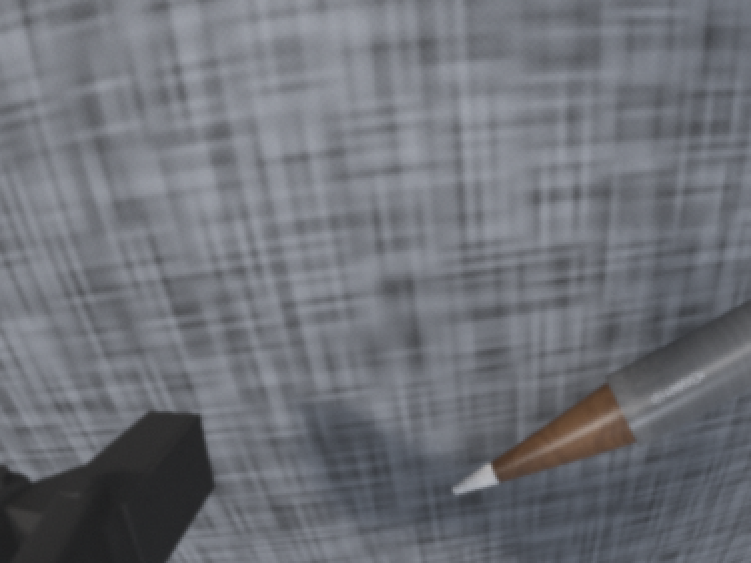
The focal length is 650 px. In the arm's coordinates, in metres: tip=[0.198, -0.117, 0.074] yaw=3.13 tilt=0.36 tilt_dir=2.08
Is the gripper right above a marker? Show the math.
Marker: pixel (724, 356)
Where the gripper would land: (447, 319)
Gap right in the picture: about 0.058 m
Gap up in the picture: about -0.008 m
Picture right, in the arm's axes = (cos(yaw), sin(yaw)) = (cos(3.13), sin(3.13)) = (-1.000, 0.012)
Picture up, in the arm's axes = (-sin(yaw), cos(yaw)) = (-0.012, -1.000)
Move = gap right * picture right + gap up * picture up = 0.058 * (-1.000, 0.012) + (-0.008) * (-0.012, -1.000) = (-0.058, 0.009) m
New position = tip + move = (0.198, -0.117) + (-0.058, 0.009) = (0.140, -0.108) m
Distance to move = sqrt((-0.058)^2 + 0.009^2) = 0.059 m
Lined up (within 0.02 m)? 0.059 >= 0.02, so no
